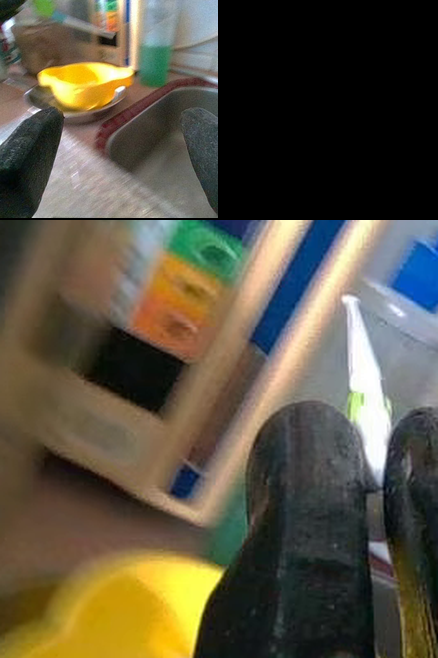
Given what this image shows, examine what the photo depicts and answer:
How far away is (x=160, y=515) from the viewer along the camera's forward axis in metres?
0.362

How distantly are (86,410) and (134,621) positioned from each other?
0.126 m

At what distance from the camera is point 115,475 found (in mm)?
339

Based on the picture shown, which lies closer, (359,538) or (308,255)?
(359,538)

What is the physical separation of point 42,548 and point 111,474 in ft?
0.160

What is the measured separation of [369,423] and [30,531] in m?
0.239

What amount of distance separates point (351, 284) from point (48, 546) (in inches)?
7.08

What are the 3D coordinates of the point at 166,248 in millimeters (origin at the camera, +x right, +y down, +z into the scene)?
(-22, -83, 294)

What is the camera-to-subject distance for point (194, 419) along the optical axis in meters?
0.325

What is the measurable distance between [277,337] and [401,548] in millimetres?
236

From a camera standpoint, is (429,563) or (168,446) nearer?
(429,563)

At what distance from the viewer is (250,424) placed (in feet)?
1.069

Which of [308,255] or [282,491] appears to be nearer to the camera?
[282,491]

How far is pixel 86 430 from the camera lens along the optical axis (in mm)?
330

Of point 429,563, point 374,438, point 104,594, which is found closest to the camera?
point 429,563

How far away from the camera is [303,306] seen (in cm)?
30.1

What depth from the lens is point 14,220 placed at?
256 millimetres

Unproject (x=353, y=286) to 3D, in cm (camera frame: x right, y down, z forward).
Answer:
(6.2, -7.1, 30.1)

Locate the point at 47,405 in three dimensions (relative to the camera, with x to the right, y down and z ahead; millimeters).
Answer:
(-77, -16, 319)

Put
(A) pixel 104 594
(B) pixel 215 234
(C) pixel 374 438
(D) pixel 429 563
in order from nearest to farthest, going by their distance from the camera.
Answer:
1. (D) pixel 429 563
2. (C) pixel 374 438
3. (A) pixel 104 594
4. (B) pixel 215 234

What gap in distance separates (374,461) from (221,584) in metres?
0.040

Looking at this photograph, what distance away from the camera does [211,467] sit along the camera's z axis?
336 millimetres

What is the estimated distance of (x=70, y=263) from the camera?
28.0cm
